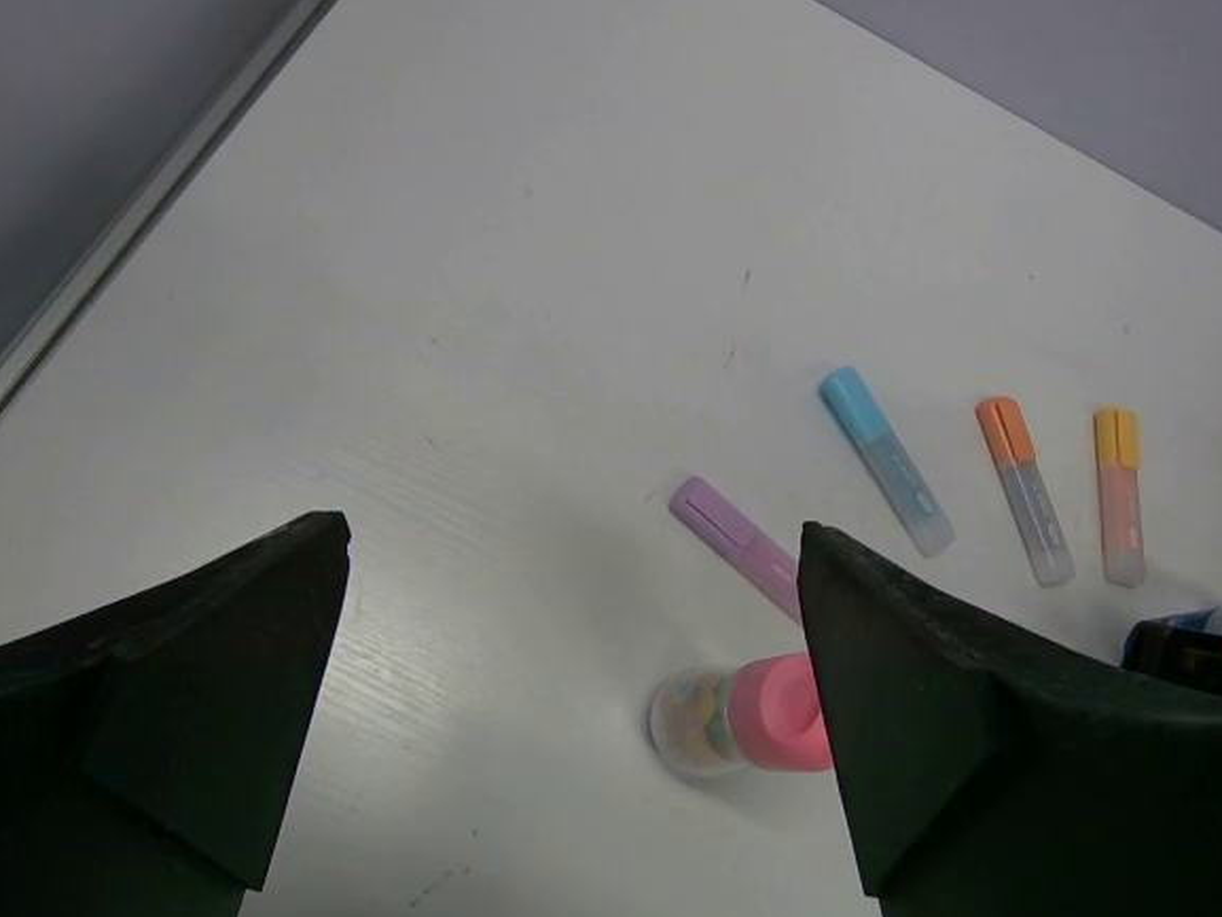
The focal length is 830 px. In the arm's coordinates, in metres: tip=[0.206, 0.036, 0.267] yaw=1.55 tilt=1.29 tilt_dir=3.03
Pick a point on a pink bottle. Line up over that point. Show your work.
Pink bottle: pixel (716, 721)
Going straight down, the gripper lands at: (427, 688)
Gap right in the picture ≈ 0.106 m
Gap up in the picture ≈ -0.017 m
Picture right, in the arm's axes = (cos(yaw), sin(yaw)) = (cos(1.55), sin(1.55)) = (0.021, 1.000)
Picture up, in the arm's axes = (-sin(yaw), cos(yaw)) = (-1.000, 0.021)
Move = gap right · picture right + gap up · picture up = 0.106 · (0.021, 1.000) + (-0.017) · (-1.000, 0.021) = (0.019, 0.106) m
New position = tip + move = (0.206, 0.036) + (0.019, 0.106) = (0.225, 0.142) m
Length of the move = √(0.019² + 0.106²) = 0.108 m
Lined up to begin with (within 0.02 m)? 0.108 ≥ 0.02, so no
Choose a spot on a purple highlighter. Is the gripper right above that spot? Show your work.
Purple highlighter: pixel (721, 526)
Going straight down, the gripper lands at: (427, 688)
Gap right in the picture ≈ 0.141 m
Gap up in the picture ≈ 0.085 m
Picture right, in the arm's axes = (cos(yaw), sin(yaw)) = (cos(1.55), sin(1.55)) = (0.021, 1.000)
Picture up, in the arm's axes = (-sin(yaw), cos(yaw)) = (-1.000, 0.021)
Move = gap right · picture right + gap up · picture up = 0.141 · (0.021, 1.000) + 0.085 · (-1.000, 0.021) = (-0.082, 0.143) m
New position = tip + move = (0.206, 0.036) + (-0.082, 0.143) = (0.124, 0.179) m
Length of the move = √((-0.082)² + 0.143²) = 0.165 m
Lined up (within 0.02 m)? 0.165 ≥ 0.02, so no
